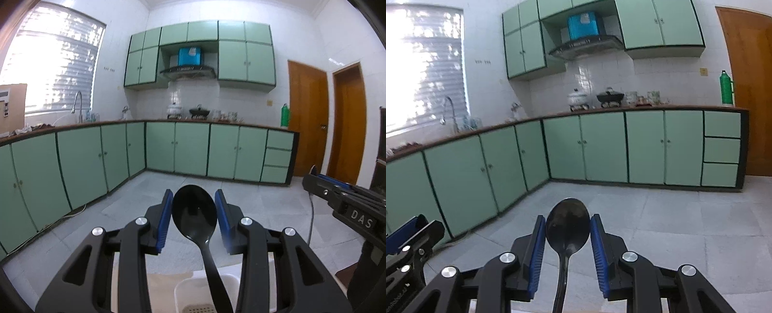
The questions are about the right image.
The distance between the camera and the metal spoon seen at (568, 223) comes out to twelve centimetres.
The distance between the camera and the spot at pixel (605, 48) comes out to one hundred ninety-seven centimetres.
The distance between the camera and the green bottle seen at (726, 88) comes out to one hundred thirty-eight centimetres.
